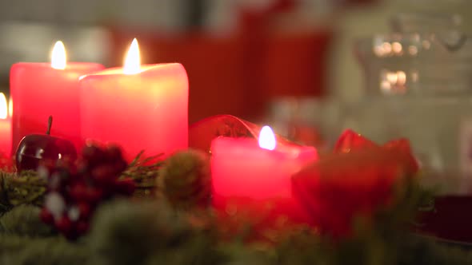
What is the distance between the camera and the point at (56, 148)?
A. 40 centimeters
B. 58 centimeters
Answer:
B
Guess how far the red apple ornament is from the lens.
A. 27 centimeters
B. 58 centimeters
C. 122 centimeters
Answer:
B
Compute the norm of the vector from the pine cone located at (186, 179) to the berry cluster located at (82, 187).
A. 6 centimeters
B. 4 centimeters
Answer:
A
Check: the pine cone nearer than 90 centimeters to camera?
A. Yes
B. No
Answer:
A
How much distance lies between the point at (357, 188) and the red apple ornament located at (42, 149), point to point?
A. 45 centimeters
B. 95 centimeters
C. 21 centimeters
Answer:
C
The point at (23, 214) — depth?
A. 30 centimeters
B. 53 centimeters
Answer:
B
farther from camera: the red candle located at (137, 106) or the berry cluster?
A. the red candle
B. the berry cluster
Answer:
A
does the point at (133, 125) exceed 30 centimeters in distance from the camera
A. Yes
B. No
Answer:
A
